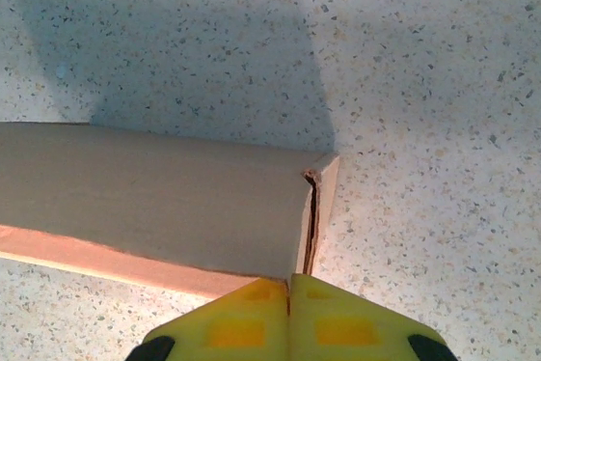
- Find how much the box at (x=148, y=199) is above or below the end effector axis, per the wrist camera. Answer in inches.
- To bring the jaws onto the box at (x=148, y=199) vertically in the wrist view, the gripper should travel 0.4 in up.
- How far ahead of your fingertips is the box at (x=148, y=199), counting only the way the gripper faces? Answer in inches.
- Moving straight along its axis, the tool tip reaches the level of the box at (x=148, y=199) after 1.1 in.
